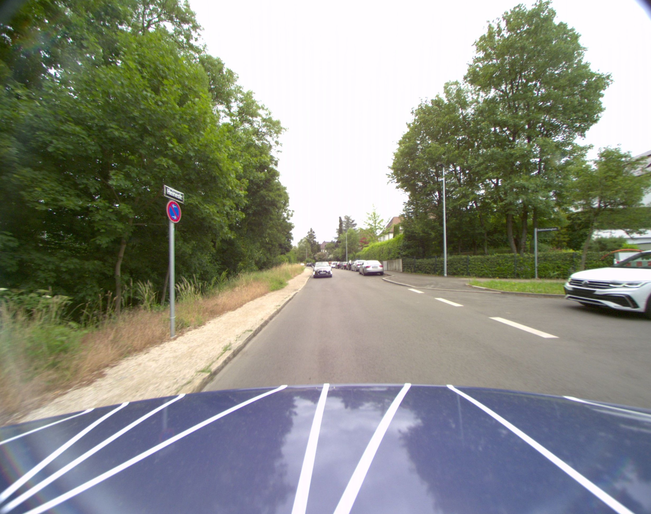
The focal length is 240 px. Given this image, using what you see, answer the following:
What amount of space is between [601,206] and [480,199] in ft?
27.8

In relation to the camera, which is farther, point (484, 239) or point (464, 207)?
point (484, 239)

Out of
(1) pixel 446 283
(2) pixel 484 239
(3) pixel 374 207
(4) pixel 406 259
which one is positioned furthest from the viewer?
(3) pixel 374 207

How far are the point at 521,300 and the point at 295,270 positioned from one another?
1898 centimetres

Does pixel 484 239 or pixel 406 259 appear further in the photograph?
pixel 406 259

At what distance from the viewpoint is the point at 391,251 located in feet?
85.8

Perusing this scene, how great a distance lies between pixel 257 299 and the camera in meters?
10.2

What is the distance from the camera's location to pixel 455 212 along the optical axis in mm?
19020

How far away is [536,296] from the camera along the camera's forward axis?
8.59 m

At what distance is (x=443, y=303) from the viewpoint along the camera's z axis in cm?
847

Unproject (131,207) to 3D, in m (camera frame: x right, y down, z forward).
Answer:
(-6.28, -1.59, 7.90)

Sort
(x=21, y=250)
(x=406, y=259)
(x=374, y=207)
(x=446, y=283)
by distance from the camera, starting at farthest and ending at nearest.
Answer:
(x=374, y=207), (x=406, y=259), (x=446, y=283), (x=21, y=250)

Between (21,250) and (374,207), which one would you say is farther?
(374,207)

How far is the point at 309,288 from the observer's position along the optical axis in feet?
48.2

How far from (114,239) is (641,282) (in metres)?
13.2

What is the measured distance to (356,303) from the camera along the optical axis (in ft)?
30.6

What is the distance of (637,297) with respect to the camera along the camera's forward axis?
5.14 metres

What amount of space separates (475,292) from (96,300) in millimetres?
14242

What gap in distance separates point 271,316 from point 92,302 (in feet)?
18.3

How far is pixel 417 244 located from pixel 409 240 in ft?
5.49

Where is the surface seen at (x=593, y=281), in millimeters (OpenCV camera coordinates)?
(6885, 627, 6104)

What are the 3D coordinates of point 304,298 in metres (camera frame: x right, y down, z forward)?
(-0.96, 1.88, 10.83)

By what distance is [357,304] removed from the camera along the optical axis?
352 inches
